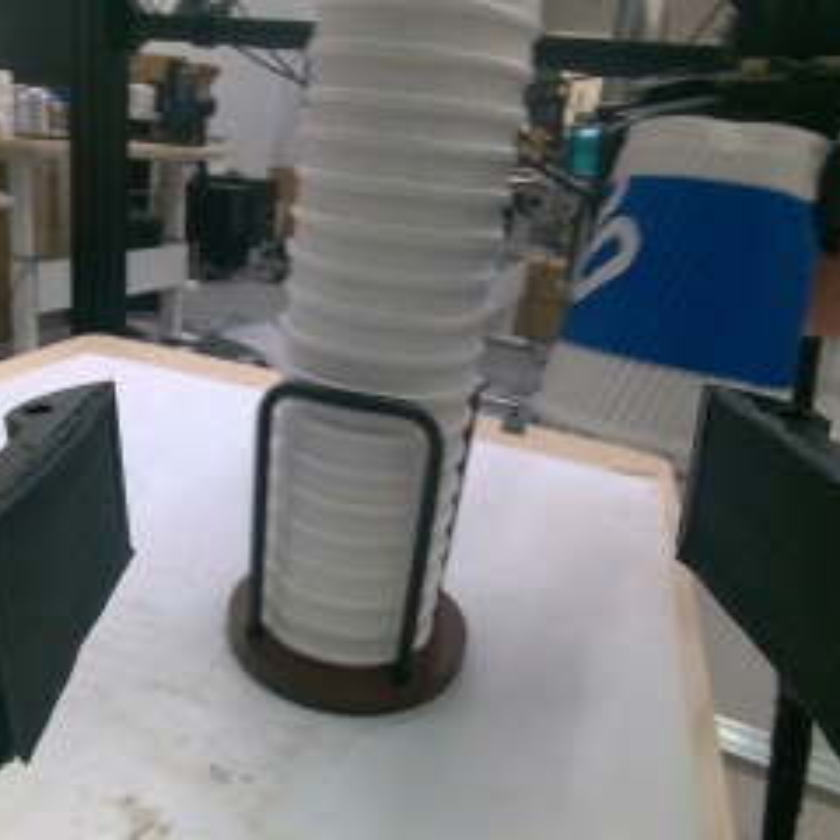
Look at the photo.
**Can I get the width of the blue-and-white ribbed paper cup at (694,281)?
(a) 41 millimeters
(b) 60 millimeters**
b

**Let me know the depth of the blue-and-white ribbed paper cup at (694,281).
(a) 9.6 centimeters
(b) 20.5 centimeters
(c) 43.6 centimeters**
b

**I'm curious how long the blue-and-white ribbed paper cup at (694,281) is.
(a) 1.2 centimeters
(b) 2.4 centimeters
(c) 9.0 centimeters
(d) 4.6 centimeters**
c

